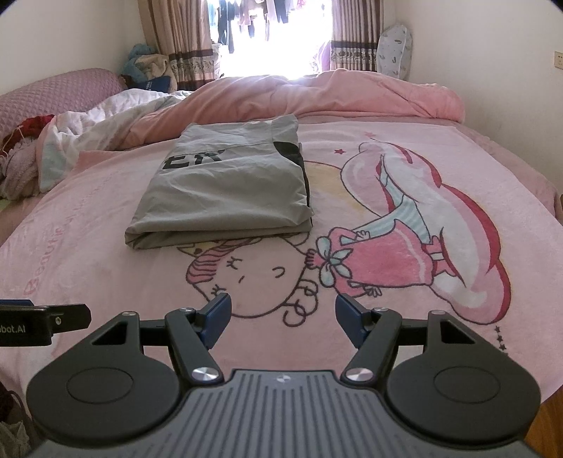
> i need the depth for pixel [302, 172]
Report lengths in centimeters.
Its depth is about 36.7 cm.
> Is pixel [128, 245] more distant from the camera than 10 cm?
yep
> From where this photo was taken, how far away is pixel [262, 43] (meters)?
Approximately 2.564 m.
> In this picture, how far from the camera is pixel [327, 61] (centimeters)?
It's about 216.1 cm away.
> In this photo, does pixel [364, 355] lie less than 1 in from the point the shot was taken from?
nope
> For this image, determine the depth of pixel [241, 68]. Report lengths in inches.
I'd estimate 102.8 in.
